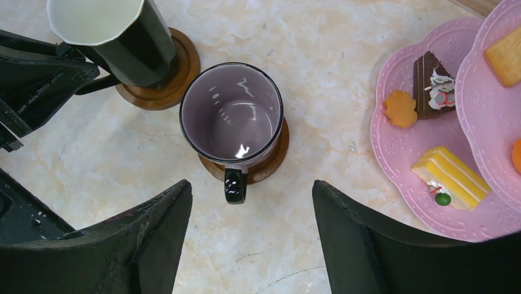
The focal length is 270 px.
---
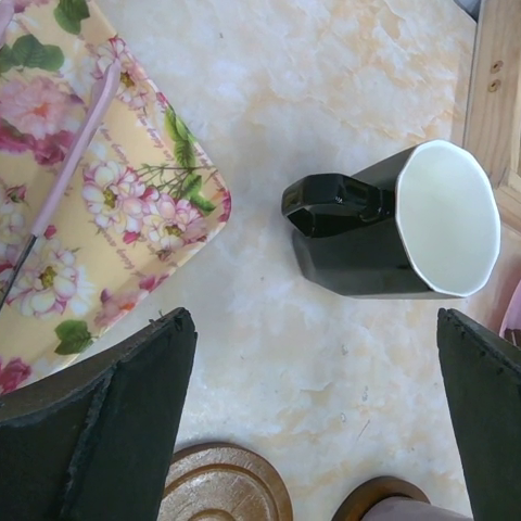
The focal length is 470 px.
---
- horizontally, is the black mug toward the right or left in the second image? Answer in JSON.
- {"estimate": "right"}
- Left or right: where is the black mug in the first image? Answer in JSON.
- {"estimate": "left"}
